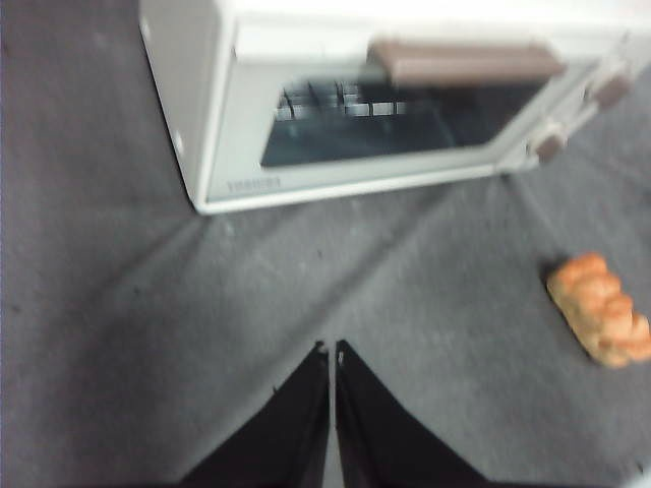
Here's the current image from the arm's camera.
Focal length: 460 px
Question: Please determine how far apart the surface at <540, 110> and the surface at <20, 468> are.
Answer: I get 456 mm.

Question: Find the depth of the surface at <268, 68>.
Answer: 243 mm or so.

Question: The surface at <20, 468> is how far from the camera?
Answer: 261 mm or so.

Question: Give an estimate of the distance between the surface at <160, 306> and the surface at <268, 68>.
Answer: It comes to 186 mm.

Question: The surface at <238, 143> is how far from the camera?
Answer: Somewhere near 291 mm.

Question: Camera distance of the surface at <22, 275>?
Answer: Its depth is about 313 mm.

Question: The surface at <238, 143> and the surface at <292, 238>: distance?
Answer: About 122 mm, straight-line.

